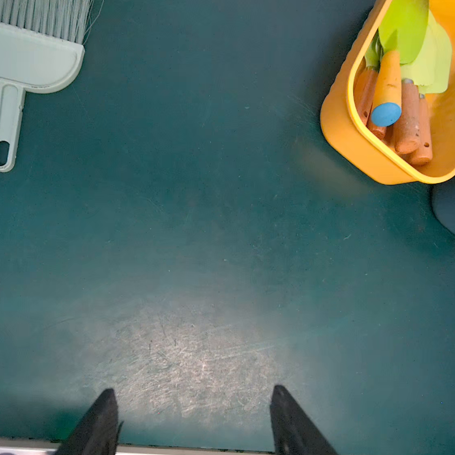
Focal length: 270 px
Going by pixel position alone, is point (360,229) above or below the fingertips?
above

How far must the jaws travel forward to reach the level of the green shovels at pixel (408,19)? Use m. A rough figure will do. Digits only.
0.33

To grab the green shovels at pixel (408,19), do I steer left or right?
right

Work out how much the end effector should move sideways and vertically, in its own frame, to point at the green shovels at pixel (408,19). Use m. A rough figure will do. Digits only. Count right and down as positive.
(0.25, -0.15)

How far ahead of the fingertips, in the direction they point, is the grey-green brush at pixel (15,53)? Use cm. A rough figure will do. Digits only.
25

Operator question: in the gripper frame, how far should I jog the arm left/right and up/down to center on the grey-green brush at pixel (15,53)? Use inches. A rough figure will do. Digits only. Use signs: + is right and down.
(-7, -4)

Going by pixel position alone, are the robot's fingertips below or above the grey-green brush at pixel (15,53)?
below

